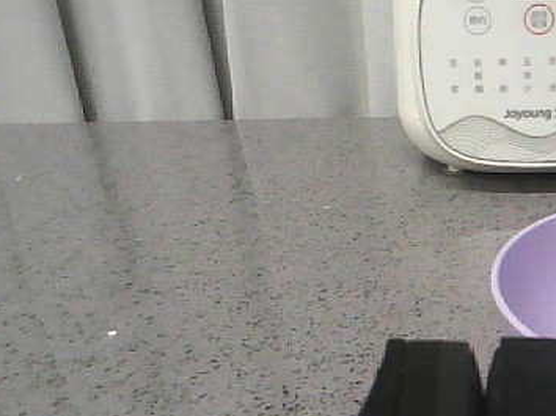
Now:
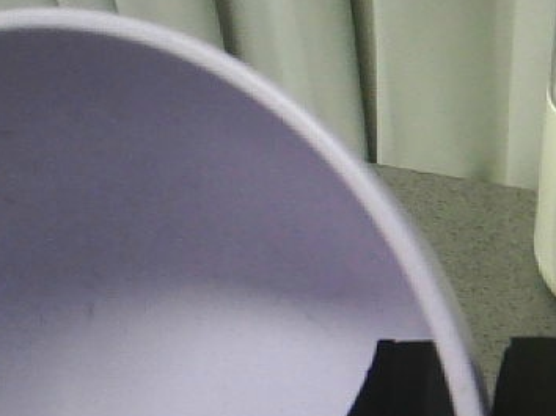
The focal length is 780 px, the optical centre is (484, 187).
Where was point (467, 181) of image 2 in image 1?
[330, 119]
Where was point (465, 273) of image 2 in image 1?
[332, 165]
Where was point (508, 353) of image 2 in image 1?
on the gripper
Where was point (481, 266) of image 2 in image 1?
[349, 159]
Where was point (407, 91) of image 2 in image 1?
[256, 24]
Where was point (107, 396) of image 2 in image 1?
out of view
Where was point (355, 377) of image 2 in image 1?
out of view
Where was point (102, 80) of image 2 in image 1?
out of view
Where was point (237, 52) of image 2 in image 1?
[73, 21]
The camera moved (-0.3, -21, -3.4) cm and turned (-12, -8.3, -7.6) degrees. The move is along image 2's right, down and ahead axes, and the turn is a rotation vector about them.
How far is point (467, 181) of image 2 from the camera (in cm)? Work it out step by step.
Same point in image 1: (330, 119)
Lens distortion: small
With the camera's turn undone = (330, 119) rotated by (12, 8.3, 7.6) degrees = (462, -61)
Disparity in y = -61 - 181 = -242 px
Pixels from centre = -61 - 187 = -248 px
Depth = (focal length * move down - pixels from centre * move ahead) / disparity = (780 * (-21) - (-248) * (-3.4)) / (-242) = (-16380 - 843.2) / (-242) = -17223.2 / (-242) = 71.2 cm
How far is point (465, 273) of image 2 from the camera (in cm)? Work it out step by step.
Same point in image 1: (332, 165)
Lens distortion: small
With the camera's turn undone = (332, 165) rotated by (12, 8.3, 7.6) degrees = (459, -13)
Disparity in y = -13 - 273 = -286 px
Pixels from centre = -13 - 187 = -200 px
Depth = (focal length * move down - pixels from centre * move ahead) / disparity = (780 * (-21) - (-200) * (-3.4)) / (-286) = (-16380 - 680) / (-286) = -17060 / (-286) = 59.7 cm
